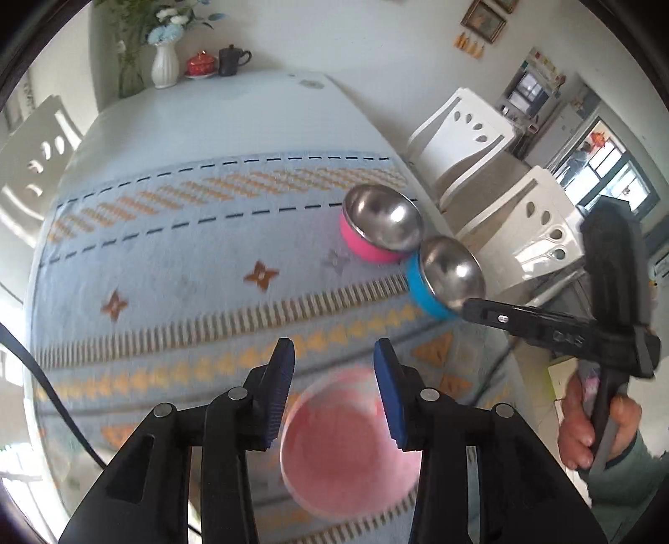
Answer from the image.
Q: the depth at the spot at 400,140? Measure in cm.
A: Close to 116.8 cm.
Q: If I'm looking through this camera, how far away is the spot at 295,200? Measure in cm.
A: It's roughly 38.6 cm from the lens.
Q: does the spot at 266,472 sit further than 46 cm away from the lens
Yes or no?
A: no
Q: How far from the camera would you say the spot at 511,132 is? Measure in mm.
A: 686 mm from the camera.
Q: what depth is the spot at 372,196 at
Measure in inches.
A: Around 13.7 in.
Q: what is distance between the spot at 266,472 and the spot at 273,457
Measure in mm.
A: Straight line: 20 mm.
